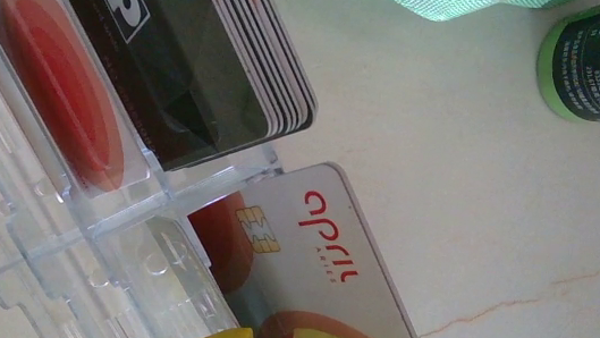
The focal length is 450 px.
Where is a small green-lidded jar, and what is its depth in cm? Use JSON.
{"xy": [584, 58], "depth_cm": 17.7}
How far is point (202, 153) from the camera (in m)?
0.087
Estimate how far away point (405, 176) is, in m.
0.198
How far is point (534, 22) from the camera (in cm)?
19.7
